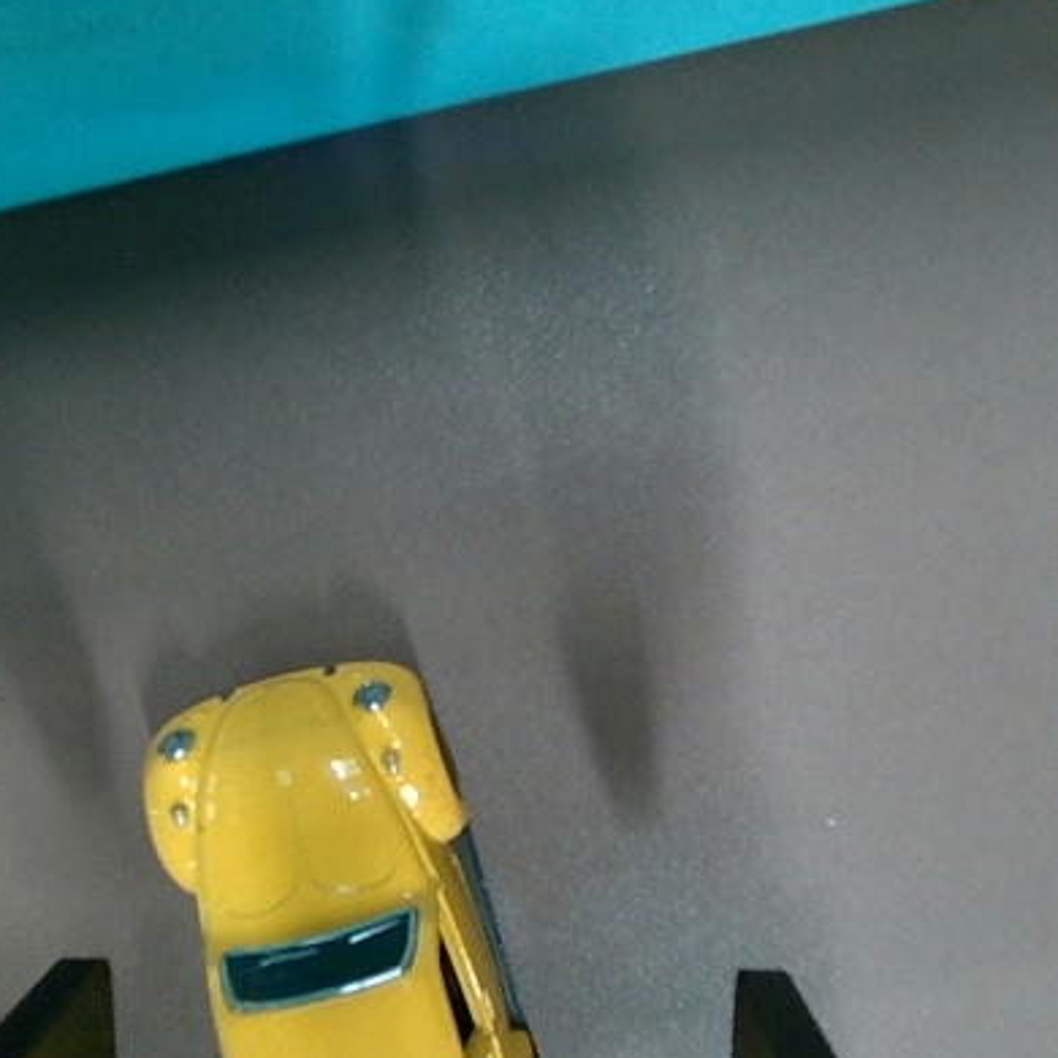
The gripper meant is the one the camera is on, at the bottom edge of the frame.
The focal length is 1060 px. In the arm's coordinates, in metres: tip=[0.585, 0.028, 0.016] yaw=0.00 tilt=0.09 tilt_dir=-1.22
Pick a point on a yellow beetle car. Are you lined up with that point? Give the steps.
Yellow beetle car: at (305, 809)
Going straight down, the gripper lands at: (425, 1027)
Gap right in the picture ≈ -0.017 m
Gap up in the picture ≈ 0.036 m
Picture right, in the arm's axes = (cos(yaw), sin(yaw)) = (cos(0.00), sin(0.00)) = (1.000, 0.000)
Picture up, in the arm's axes = (-sin(yaw), cos(yaw)) = (0.000, 1.000)
Move = gap right × picture right + gap up × picture up = -0.017 × (1.000, 0.000) + 0.036 × (0.000, 1.000) = (-0.017, 0.036) m
New position = tip + move = (0.585, 0.028) + (-0.017, 0.036) = (0.568, 0.064) m
Length of the move = √((-0.017)² + 0.036²) = 0.040 m
Lined up (within 0.02 m)? 0.040 ≥ 0.02, so no
